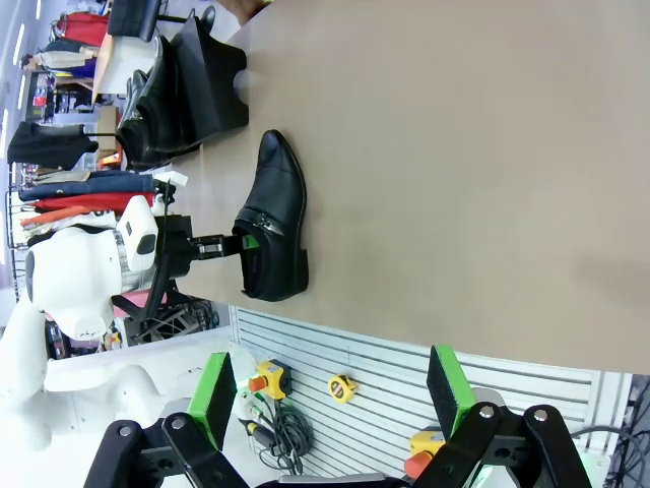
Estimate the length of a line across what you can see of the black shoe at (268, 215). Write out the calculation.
Real size ~ 27.6 cm
Edges: (267, 131), (271, 301)
Size in pixels = sqrt((271 - 267)**2 + (301 - 131)**2) = 170 px
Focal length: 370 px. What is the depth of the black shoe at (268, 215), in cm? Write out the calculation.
Depth = focal length * real size / size in pixels = 370 * 27.6 / 170 = 60.1 cm
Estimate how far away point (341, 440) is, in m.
0.795
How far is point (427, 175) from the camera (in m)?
0.409
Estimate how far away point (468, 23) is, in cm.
33.3
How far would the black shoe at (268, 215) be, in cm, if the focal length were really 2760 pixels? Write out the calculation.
Depth = focal length * real size / size in pixels = 2760 * 27.6 / 170 = 448.1 cm
